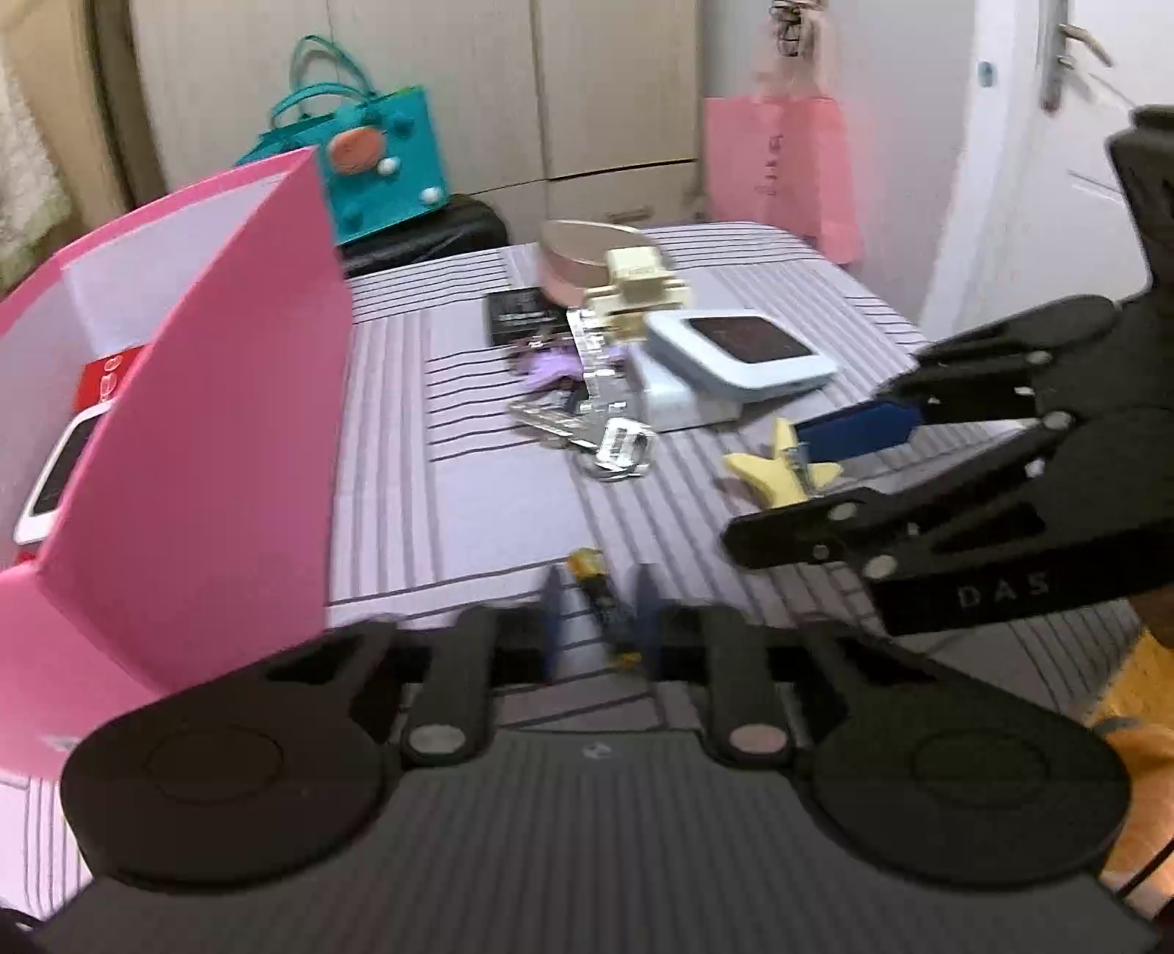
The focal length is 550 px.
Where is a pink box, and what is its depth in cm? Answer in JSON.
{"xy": [181, 564], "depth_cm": 8.5}
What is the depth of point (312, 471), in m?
0.185
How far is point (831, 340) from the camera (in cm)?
27.6
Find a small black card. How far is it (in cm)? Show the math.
Location: (519, 312)
Edge pixels: (485, 321), (562, 307)
Size in pixels = √((562 − 485)² + (321 − 307)²) = 78 px
Physical size ≈ 4.1 cm
Depth = focal length × physical size / size in pixels = 550 × 4.1 / 78 = 28.9 cm
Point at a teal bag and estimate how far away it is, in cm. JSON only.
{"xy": [393, 183], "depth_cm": 70.6}
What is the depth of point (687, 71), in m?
0.911
